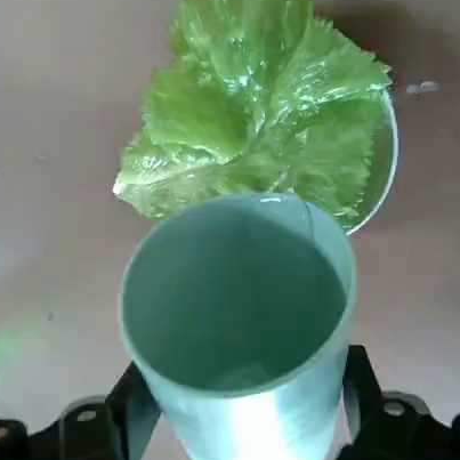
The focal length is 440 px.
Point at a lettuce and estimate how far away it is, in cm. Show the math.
Position in the image: (256, 99)
Edge pixels: (142, 97), (387, 111)
Size in pixels = √((387 - 142)² + (111 - 97)²) = 245 px
Real size ≈ 11.3 cm
Distance from the camera = focal length · real size / size in pixels = 440 · 11.3 / 245 = 20.3 cm
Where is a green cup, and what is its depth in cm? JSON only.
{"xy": [237, 323], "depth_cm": 17.4}
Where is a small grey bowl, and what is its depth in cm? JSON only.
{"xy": [386, 158], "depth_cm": 19.9}
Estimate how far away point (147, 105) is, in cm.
20.7
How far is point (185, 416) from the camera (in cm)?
11.4
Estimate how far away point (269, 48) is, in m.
0.19
